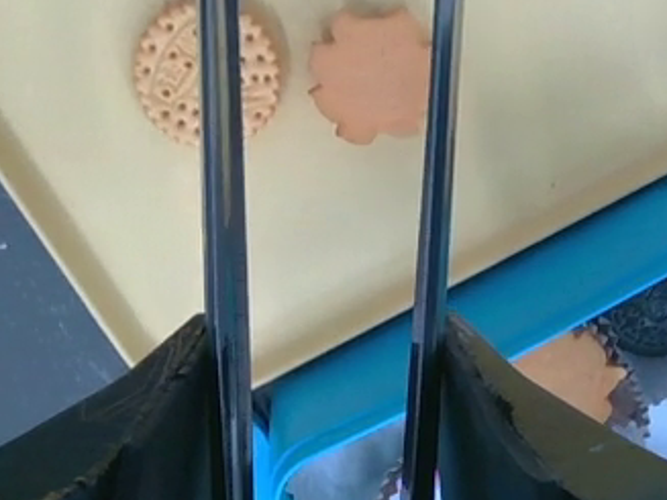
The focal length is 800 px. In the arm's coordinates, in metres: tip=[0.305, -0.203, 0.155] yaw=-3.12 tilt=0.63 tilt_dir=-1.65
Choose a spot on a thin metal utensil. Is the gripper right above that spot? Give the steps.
Thin metal utensil: at (413, 474)
Going straight down, the gripper lands at: (301, 190)
Gap right in the image ≈ 0.014 m
Gap up in the image ≈ -0.018 m
Image right, in the arm's axes = (cos(yaw), sin(yaw)) = (cos(-3.12), sin(-3.12)) = (-1.000, -0.022)
Image up, in the arm's axes = (-sin(yaw), cos(yaw)) = (0.022, -1.000)
Move = gap right · image right + gap up · image up = 0.014 · (-1.000, -0.022) + (-0.018) · (0.022, -1.000) = (-0.014, 0.018) m
Target = tip + move = (0.305, -0.203) + (-0.014, 0.018) = (0.291, -0.185) m
Distance to move = √((-0.014)² + 0.018²) = 0.023 m
Lined up (within 0.02 m)? 0.023 ≥ 0.02, so no
